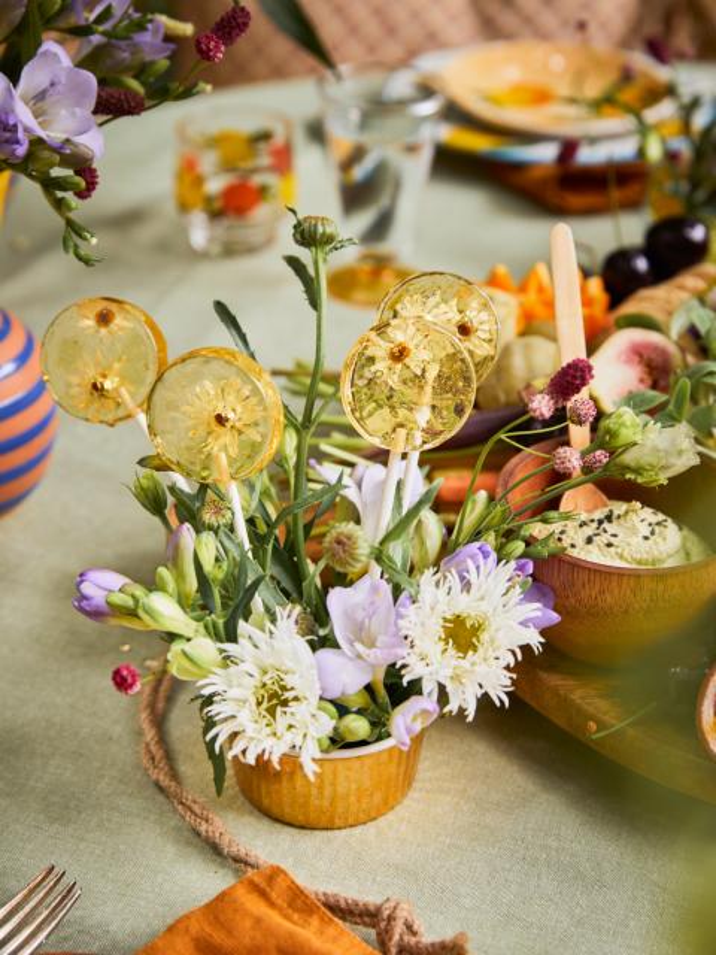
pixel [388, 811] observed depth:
29.8 in.
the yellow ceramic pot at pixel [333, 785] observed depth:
28.6 in.
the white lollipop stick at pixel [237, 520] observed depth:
27.5 in.
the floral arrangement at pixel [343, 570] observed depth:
26.6 in.
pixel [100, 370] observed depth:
28.2 in.
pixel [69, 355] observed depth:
28.2 in.
